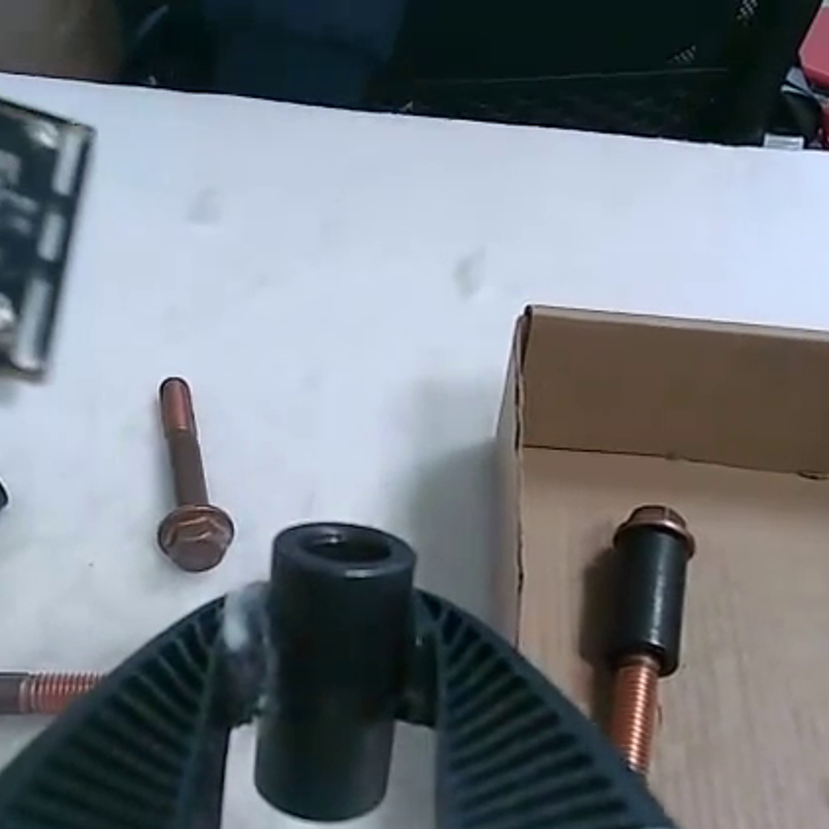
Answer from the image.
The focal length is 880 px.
Question: Can I get the width of the upright sleeve in millimetres? Number only.
Answer: 20

Question: Which one is more in the foreground, the upright sleeve or the box?
Answer: upright sleeve

Question: If you measured the upright sleeve with a tape, what would you get along its longest side in millimetres? Number only.
Answer: 41

Question: Estimate how far the box at (664, 384) lies from the upright sleeve at (334, 710) in the physical scene. I need it in millimetres. Number only.
Answer: 163

